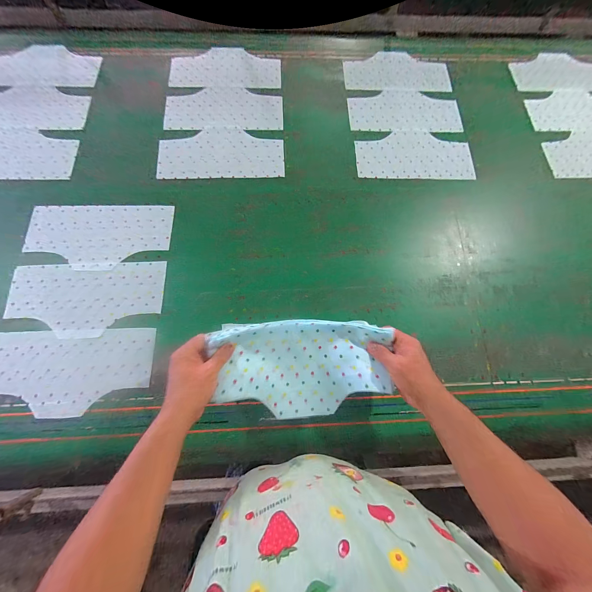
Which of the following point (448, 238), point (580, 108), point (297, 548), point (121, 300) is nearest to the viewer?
point (297, 548)

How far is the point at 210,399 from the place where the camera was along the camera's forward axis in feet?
1.30

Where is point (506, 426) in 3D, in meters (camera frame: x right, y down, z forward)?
(0.545, 0.336, 0.650)

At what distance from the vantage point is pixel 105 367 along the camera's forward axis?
1.709 ft

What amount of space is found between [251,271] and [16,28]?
1879 mm

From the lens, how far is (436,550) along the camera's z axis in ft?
0.82

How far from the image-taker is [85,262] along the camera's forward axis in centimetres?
57.2

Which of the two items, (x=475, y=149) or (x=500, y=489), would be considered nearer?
(x=500, y=489)

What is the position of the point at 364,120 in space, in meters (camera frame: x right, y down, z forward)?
(0.196, -0.503, 0.722)

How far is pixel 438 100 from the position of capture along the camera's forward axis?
2.504 ft

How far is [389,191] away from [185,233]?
1.743ft

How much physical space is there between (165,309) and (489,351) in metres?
0.71

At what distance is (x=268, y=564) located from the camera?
0.799 ft

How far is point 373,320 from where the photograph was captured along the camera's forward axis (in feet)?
1.85

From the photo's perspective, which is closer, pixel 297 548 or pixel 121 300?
pixel 297 548

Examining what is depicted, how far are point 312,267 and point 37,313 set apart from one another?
60.8 centimetres

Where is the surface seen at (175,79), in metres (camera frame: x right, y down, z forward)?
(-0.358, -0.640, 0.744)

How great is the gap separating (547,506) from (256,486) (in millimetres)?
356

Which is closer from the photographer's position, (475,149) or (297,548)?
(297,548)

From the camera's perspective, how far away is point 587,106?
0.78 metres

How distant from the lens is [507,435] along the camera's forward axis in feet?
2.12

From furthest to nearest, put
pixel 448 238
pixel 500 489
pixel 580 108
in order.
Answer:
1. pixel 580 108
2. pixel 448 238
3. pixel 500 489

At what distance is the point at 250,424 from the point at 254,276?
307mm
